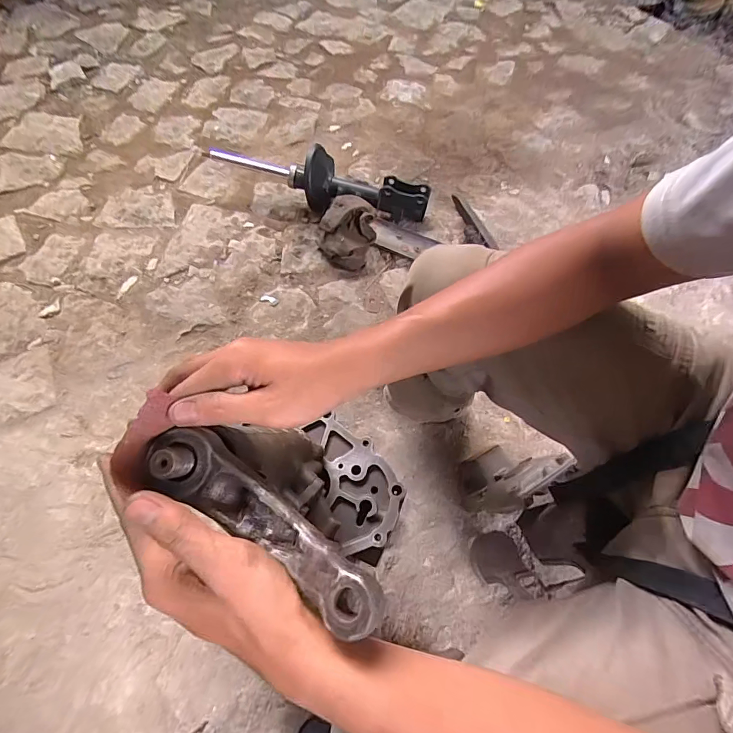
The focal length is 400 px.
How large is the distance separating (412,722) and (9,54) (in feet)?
7.179

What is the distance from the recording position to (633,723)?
9.42 inches

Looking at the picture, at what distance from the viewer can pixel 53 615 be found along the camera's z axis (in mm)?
687

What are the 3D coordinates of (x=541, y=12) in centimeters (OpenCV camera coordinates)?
(68.7, -139.1, 156.8)

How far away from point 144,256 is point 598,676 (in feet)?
3.886

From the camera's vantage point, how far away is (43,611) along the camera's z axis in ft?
2.262

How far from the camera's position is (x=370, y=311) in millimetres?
958

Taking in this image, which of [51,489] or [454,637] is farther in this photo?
[51,489]

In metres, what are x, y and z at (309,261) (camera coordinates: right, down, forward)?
(-0.145, -0.266, 1.015)

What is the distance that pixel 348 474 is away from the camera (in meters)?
0.529

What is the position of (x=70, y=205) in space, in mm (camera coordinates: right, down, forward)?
(-829, -450, 1116)

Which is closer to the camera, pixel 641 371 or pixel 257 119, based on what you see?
pixel 641 371

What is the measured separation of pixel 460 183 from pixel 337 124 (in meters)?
0.474

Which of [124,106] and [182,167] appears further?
[124,106]

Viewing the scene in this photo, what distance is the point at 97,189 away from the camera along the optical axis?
1.162m

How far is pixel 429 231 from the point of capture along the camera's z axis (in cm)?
105.1

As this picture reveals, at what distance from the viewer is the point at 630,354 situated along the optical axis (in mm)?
361

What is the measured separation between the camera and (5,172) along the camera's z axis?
1165 mm

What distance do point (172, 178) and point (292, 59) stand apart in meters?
0.671

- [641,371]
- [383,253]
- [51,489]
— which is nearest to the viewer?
[641,371]

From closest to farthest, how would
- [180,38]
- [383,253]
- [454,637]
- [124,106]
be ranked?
[454,637] < [383,253] < [124,106] < [180,38]

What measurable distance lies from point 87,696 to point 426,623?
21.91 inches

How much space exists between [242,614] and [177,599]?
3.6 cm
